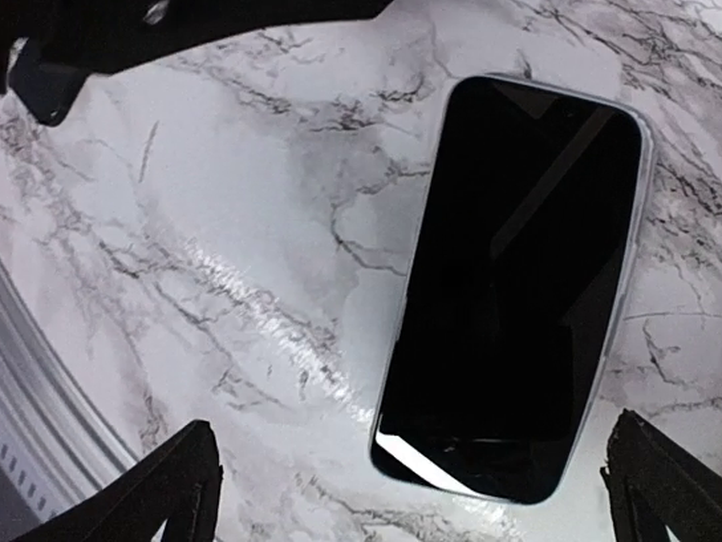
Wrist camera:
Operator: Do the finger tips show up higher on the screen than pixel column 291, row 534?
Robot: yes
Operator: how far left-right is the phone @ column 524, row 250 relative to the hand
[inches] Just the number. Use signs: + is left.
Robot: -1.5
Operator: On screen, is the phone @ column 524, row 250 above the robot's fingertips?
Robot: yes
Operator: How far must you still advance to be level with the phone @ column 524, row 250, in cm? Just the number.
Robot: 6.7
